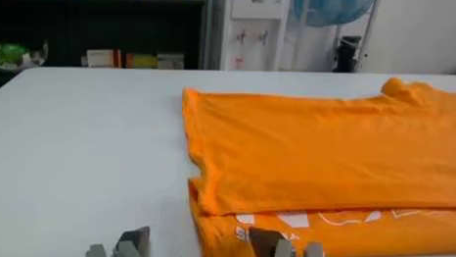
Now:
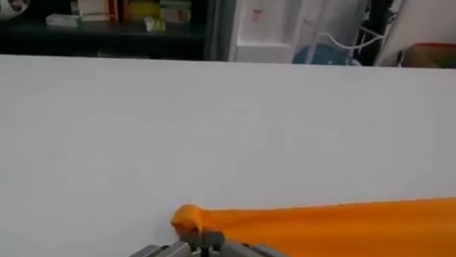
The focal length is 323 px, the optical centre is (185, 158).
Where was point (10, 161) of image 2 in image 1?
[60, 112]
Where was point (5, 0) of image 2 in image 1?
[27, 55]
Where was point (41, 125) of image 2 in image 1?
[78, 98]
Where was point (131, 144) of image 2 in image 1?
[138, 106]
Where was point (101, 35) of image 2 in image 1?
hidden
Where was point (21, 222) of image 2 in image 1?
[72, 134]
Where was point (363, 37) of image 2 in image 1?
hidden
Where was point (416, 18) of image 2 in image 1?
[378, 66]
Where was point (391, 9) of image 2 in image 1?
[355, 58]
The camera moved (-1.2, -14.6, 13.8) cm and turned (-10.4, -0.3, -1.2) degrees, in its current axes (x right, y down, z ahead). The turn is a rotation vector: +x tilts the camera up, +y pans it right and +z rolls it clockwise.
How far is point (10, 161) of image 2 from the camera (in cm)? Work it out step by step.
Match in image 1: (60, 112)
Lens distortion: small
Without the rotation = (60, 112) rotated by (10.4, 0.3, 1.2) degrees = (58, 47)
Disparity in y = 47 − 161 = -114 px
Pixels from centre = 47 − 158 = -111 px
Depth = (focal length × move down − pixels from centre × move ahead) ÷ disparity = (323 × (-14.6) − (-111) × 13.8) ÷ (-114) = (-4715.8 − (-1531.8)) ÷ (-114) = -3184 ÷ (-114) = 27.9 cm
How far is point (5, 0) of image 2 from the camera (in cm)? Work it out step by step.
Match in image 1: (27, 55)
Lens distortion: small
Without the rotation = (27, 55) rotated by (10.4, 0.3, 1.2) degrees = (19, -18)
Disparity in y = -18 − 0 = -18 px
Pixels from centre = -18 − 158 = -176 px
Depth = (focal length × move down − pixels from centre × move ahead) ÷ disparity = (323 × (-14.6) − (-176) × 13.8) ÷ (-18) = (-4715.8 − (-2428.8)) ÷ (-18) = -2287 ÷ (-18) = 127.1 cm
